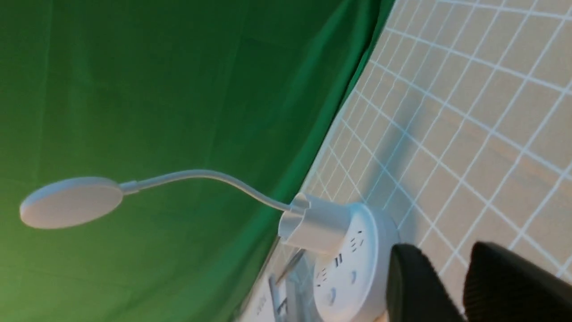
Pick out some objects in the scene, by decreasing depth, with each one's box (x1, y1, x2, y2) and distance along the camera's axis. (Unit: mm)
- green curtain: [0, 0, 393, 322]; 641 mm
- white desk lamp: [20, 169, 399, 322]; 430 mm

